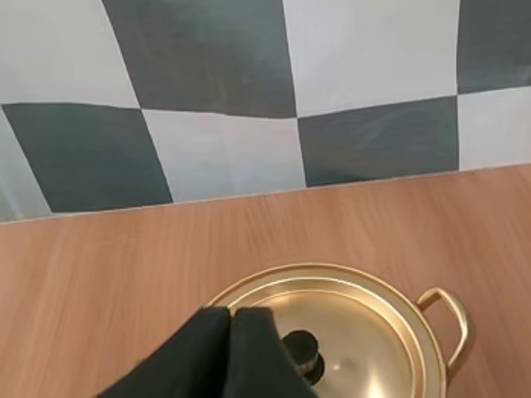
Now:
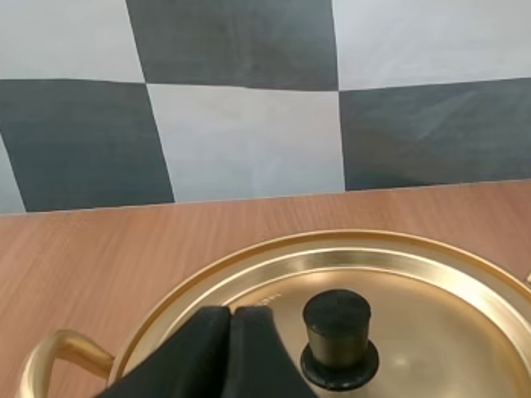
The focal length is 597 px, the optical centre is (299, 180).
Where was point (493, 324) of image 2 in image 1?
[395, 331]
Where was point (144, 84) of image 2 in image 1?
[139, 109]
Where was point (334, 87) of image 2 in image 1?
[294, 115]
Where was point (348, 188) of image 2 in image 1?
[308, 184]
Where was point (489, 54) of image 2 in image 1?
[414, 80]
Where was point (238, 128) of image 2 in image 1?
[219, 141]
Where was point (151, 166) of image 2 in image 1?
[150, 167]
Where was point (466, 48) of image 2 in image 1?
[396, 77]
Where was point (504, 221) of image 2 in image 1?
[423, 214]
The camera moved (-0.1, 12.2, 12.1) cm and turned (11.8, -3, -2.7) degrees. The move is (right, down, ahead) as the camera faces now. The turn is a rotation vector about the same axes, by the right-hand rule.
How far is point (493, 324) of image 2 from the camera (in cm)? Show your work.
In image 1: (395, 331)
Lens distortion: small
With the camera's turn undone = (395, 331) rotated by (-11.8, 3, 2.7) degrees = (426, 479)
Disparity in y = 479 - 324 = 155 px
Pixels from centre = 479 - 180 = 299 px
Depth = (focal length × move down - pixels from centre × move ahead) / disparity = (597 × 12.2 - 299 × 12.1) / 155 = (7283.4 - 3617.9) / 155 = 3665.5 / 155 = 23.6 cm
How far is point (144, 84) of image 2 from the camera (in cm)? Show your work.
In image 1: (139, 109)
Lens distortion: small
With the camera's turn undone = (139, 109) rotated by (-11.8, 3, 2.7) degrees = (173, 226)
Disparity in y = 226 - 84 = 142 px
Pixels from centre = 226 - 180 = 46 px
Depth = (focal length × move down - pixels from centre × move ahead) / disparity = (597 × 12.2 - 46 × 12.1) / 142 = (7283.4 - 556.6) / 142 = 6726.8 / 142 = 47.4 cm
